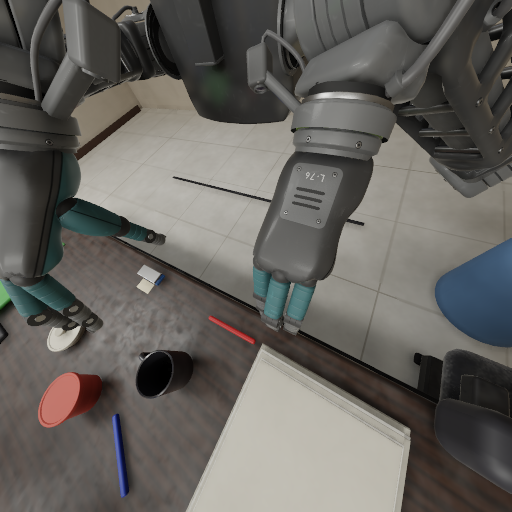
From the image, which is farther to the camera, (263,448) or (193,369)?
(193,369)

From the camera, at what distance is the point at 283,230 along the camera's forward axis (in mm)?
136

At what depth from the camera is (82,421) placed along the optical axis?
1.511 feet

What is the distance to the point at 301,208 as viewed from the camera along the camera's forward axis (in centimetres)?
12.9

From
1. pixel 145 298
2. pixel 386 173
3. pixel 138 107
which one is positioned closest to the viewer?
pixel 145 298

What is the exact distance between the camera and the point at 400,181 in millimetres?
1536

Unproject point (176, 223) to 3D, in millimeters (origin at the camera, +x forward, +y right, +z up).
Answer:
(1801, -791, 323)

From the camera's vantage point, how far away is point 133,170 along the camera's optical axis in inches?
95.99

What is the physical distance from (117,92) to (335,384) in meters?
4.810

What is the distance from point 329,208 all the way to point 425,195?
6.190ft

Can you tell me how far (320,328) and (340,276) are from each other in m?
0.381

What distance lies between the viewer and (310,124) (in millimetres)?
110

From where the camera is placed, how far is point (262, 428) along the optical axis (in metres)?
0.366

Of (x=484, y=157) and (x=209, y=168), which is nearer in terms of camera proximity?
(x=484, y=157)

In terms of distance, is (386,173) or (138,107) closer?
(386,173)

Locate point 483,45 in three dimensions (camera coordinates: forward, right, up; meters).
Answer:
(0.120, 0.150, 0.139)

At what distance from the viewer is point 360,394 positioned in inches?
15.21

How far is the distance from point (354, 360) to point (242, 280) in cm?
99.1

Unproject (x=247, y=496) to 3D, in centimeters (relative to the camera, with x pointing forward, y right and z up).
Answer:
(32.6, -1.5, -43.3)

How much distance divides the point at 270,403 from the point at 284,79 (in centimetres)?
69.8

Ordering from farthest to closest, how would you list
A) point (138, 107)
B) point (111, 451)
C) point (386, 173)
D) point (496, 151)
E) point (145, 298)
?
point (138, 107), point (386, 173), point (145, 298), point (111, 451), point (496, 151)

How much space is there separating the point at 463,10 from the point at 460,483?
604mm

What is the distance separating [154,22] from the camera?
1.372 feet
